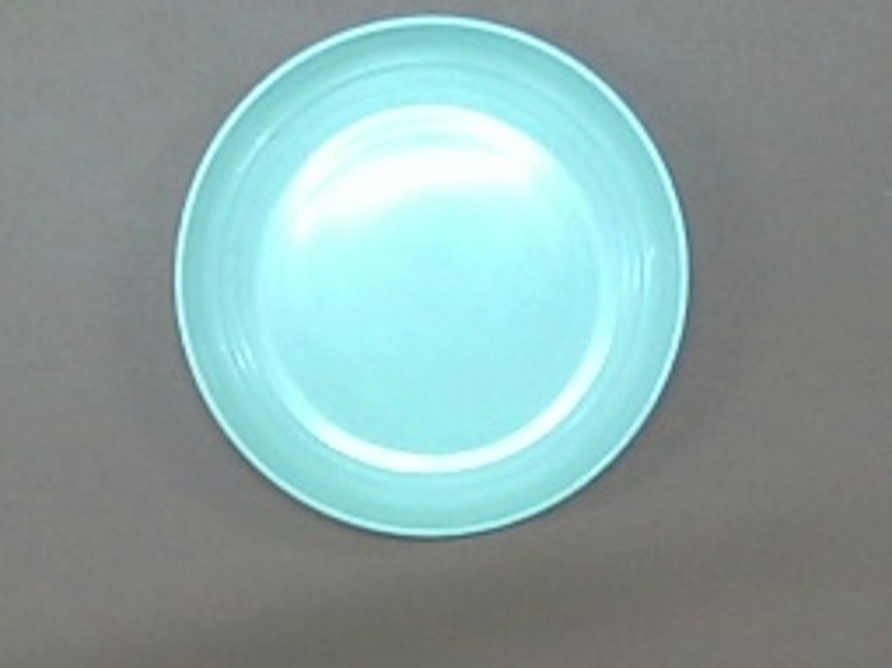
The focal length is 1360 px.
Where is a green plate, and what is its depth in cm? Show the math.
Pixel: (428, 239)
Edge pixels: (432, 19), (432, 533)
Apparent size = 533 - 19 = 514 px
Real size ≈ 19.6 cm
Distance from the camera = focal length · real size / apparent size = 1360 · 19.6 / 514 = 51.9 cm
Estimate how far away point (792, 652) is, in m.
0.571
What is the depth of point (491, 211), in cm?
53.4
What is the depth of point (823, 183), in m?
0.541
